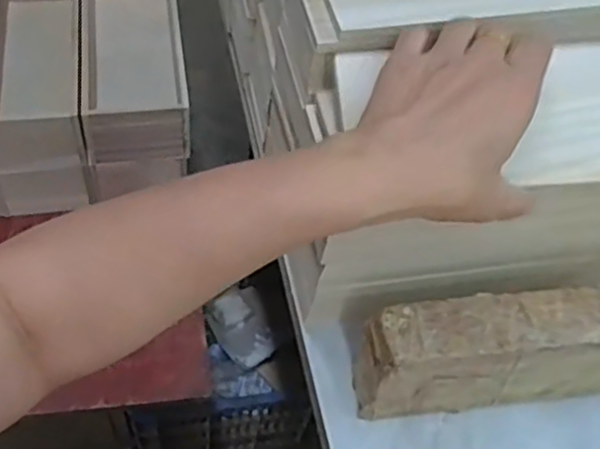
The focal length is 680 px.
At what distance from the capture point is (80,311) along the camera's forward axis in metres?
0.30

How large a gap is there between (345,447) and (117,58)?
71.2 cm

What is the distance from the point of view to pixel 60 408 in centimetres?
72.4

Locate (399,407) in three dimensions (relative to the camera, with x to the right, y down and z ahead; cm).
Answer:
(6.9, 13.5, 51.2)

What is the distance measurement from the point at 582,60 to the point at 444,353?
0.658ft

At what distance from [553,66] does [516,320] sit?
16.4cm

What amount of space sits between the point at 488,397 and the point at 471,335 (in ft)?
0.29

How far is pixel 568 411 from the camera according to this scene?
0.56m

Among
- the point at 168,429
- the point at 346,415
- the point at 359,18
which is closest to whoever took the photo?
the point at 359,18

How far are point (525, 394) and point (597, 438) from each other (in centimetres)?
6.7

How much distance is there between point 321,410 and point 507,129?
26.3 centimetres

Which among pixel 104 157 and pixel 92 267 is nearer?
pixel 92 267

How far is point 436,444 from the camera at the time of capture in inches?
20.74

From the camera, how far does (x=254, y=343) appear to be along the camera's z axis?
125.4cm

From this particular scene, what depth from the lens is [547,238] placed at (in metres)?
0.53

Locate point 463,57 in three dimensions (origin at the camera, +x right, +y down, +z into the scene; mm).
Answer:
(86, -92, 396)

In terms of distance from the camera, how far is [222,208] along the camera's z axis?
326mm

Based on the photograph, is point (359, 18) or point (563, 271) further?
point (563, 271)

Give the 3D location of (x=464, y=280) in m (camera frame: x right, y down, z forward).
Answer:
(0.120, 0.044, 0.544)

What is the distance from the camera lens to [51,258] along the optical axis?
0.992 feet

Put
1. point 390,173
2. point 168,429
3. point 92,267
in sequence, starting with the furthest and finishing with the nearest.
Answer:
point 168,429 > point 390,173 > point 92,267

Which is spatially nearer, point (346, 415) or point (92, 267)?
point (92, 267)

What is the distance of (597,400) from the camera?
1.848 feet
